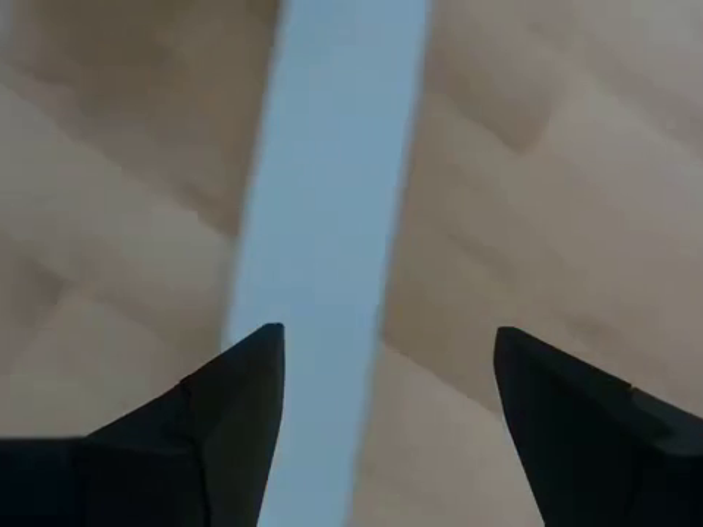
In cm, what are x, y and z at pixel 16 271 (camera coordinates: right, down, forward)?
(-12.1, 0.3, 16.8)

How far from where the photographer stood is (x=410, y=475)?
18.2cm

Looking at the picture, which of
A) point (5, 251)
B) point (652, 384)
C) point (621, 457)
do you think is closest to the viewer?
point (621, 457)

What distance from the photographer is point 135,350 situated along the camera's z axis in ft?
0.564

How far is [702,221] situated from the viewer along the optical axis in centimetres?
19.8

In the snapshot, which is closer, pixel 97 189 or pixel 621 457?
pixel 621 457

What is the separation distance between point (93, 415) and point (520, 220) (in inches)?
6.95

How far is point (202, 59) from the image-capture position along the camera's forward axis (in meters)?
0.178

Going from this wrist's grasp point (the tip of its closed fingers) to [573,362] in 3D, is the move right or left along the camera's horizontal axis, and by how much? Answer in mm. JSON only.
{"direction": "right", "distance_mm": 32}

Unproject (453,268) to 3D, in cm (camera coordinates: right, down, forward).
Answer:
(3.9, 0.2, 18.6)

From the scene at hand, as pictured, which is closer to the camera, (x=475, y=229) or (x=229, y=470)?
(x=229, y=470)

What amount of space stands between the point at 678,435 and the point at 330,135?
147 millimetres

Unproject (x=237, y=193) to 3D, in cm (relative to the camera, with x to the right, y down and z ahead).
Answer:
(-4.2, -2.6, 17.8)

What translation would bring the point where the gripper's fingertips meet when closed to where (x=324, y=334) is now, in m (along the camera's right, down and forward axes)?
(-0.018, 0.008, 0.068)

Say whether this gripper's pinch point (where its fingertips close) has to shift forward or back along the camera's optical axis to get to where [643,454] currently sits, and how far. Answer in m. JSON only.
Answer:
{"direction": "back", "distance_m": 0.050}

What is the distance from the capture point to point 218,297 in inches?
6.92

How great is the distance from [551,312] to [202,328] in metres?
0.134

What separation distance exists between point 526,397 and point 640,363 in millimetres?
135

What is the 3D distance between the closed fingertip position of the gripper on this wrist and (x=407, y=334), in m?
0.075

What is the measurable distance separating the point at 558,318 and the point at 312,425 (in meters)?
0.104

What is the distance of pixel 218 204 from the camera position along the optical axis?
17.7 centimetres

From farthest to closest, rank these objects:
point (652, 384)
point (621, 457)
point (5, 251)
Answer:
point (652, 384) > point (5, 251) > point (621, 457)

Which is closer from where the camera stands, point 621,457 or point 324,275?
point 621,457

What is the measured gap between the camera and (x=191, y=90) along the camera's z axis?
0.581 feet

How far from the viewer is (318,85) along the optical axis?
0.181 metres

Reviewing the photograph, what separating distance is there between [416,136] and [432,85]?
0.021 metres

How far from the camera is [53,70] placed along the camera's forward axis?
0.564ft
